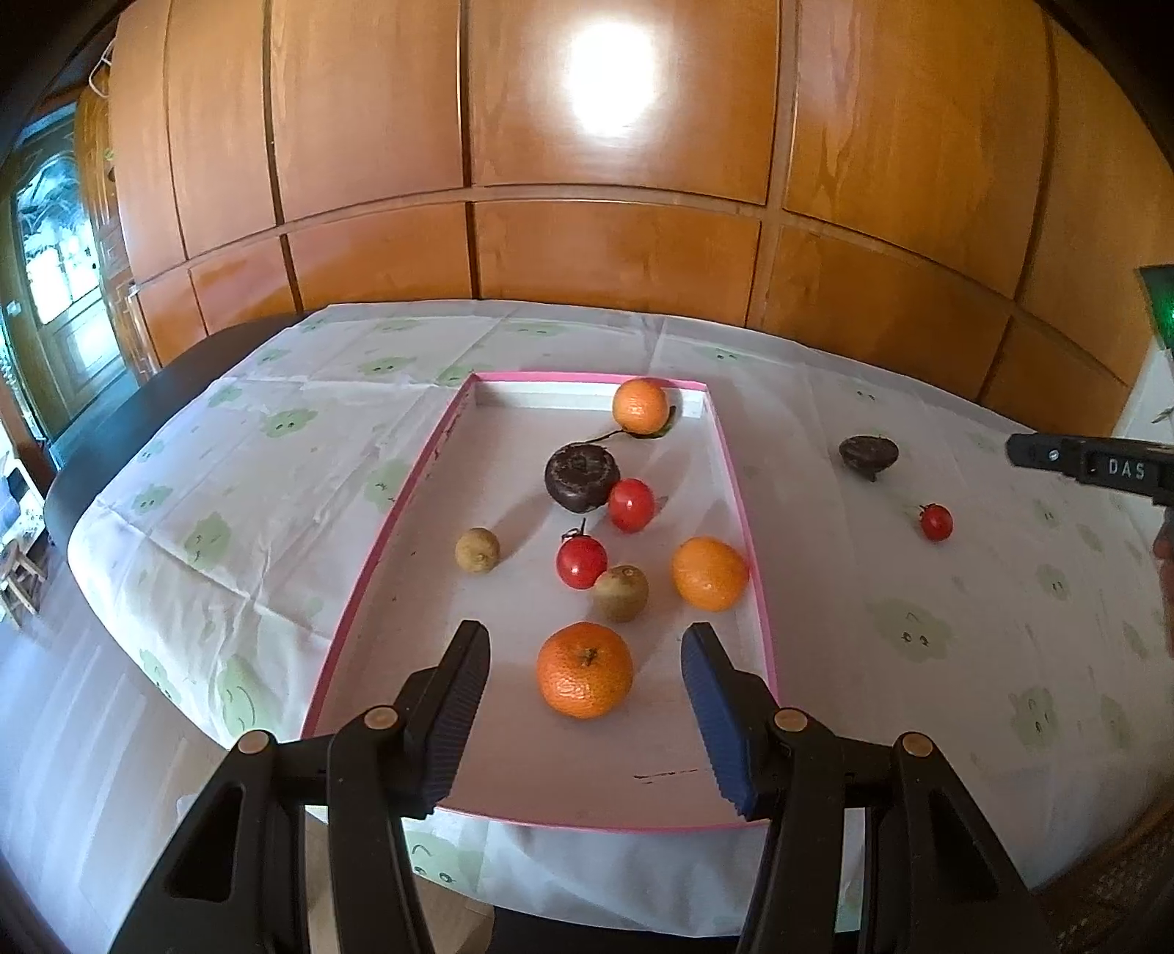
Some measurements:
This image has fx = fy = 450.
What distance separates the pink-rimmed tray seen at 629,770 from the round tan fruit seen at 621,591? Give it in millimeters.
80 mm
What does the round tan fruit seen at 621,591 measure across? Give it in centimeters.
2.6 cm
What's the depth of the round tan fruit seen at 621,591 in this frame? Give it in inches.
7.9 in
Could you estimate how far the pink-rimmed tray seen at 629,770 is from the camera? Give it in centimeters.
16.3 cm
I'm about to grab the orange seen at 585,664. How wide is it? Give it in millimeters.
38 mm
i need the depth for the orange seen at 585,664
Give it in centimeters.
16.1 cm
